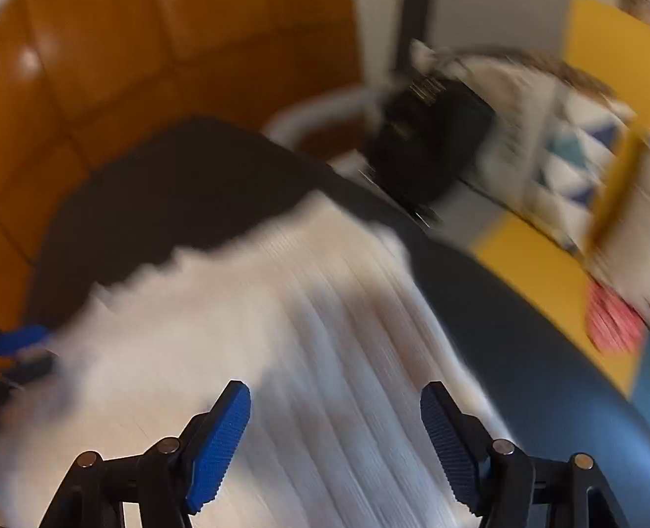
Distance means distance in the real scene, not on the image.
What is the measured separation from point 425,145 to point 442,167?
0.057 metres

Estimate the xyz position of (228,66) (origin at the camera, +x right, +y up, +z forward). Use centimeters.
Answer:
(-30.5, 63.5, 78.2)

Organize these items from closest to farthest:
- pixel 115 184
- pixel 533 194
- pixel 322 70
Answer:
1. pixel 115 184
2. pixel 533 194
3. pixel 322 70

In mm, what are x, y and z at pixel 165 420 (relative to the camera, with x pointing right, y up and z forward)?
(-80, -75, 121)

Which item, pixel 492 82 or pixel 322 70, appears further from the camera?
pixel 322 70

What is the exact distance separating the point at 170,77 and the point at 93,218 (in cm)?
66.8

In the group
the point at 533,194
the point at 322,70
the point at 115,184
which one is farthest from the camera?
the point at 322,70

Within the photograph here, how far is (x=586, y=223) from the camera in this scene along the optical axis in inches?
15.02

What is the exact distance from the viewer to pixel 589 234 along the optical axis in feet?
1.246

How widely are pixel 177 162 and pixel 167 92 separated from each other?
635mm

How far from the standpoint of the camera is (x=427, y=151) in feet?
1.576

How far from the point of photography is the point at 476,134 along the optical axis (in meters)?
0.409

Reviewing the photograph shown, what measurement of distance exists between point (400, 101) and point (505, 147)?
9.15 inches

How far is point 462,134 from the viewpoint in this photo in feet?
1.363

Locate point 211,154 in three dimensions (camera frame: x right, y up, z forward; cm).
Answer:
(-12.7, 12.6, 31.0)

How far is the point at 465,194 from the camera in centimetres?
53.0

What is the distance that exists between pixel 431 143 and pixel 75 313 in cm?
54.2

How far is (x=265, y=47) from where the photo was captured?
2.636ft

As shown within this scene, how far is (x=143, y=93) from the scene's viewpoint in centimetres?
67.1

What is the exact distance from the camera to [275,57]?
0.846 meters

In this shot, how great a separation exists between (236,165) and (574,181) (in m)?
0.515
